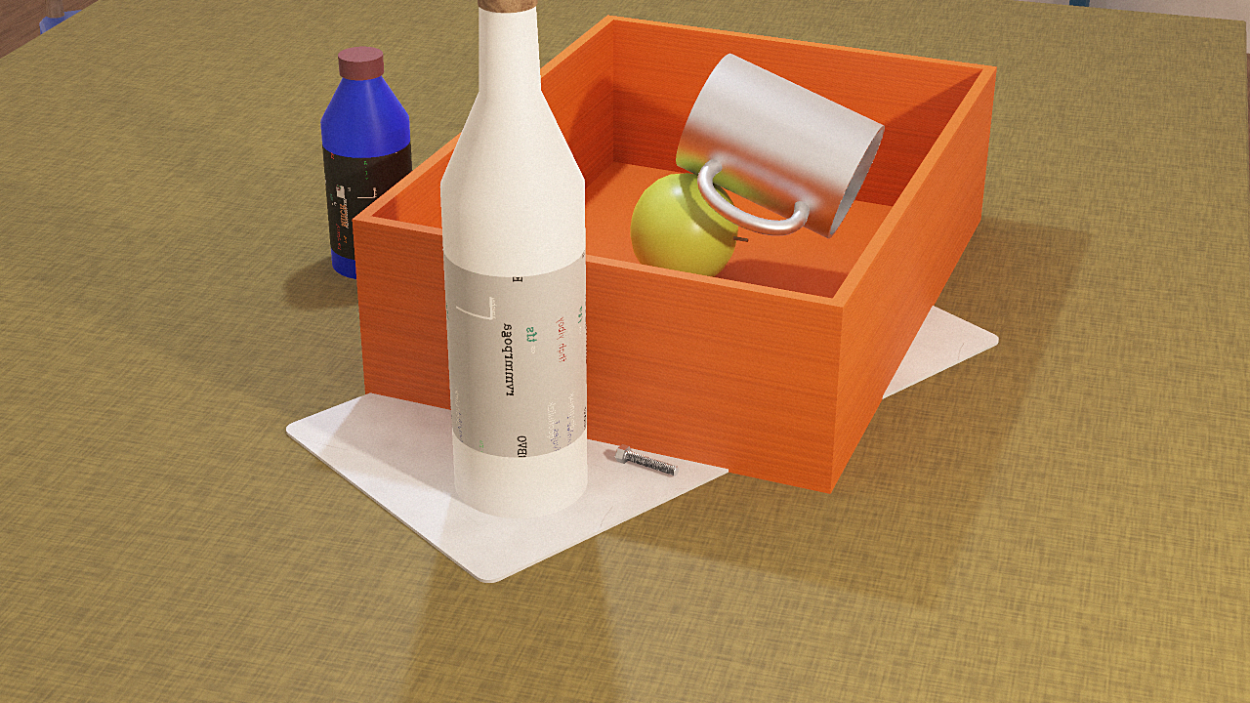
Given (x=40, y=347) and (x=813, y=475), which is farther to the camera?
(x=40, y=347)

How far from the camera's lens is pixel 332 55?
1694 millimetres

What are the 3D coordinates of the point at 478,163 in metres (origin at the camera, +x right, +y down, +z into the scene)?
(-0.075, -0.096, 0.947)

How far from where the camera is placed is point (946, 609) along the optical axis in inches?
38.05

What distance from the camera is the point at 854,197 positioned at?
1.275 metres

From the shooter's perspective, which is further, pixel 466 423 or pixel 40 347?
pixel 40 347

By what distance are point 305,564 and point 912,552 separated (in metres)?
0.328

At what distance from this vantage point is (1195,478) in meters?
1.077

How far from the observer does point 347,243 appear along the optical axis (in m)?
1.287

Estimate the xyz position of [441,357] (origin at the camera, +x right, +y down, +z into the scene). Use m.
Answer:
(-0.110, 0.004, 1.122)

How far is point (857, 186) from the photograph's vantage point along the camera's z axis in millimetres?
1275

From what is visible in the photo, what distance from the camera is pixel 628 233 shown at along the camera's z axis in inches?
53.42

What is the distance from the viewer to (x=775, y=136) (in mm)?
1206

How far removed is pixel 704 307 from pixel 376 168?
32.2 cm

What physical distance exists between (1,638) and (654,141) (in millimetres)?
684

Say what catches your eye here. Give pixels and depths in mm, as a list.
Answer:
- bolt (644,460): 1077 mm
- bottle (515,285): 965 mm

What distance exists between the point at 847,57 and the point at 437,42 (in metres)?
0.501
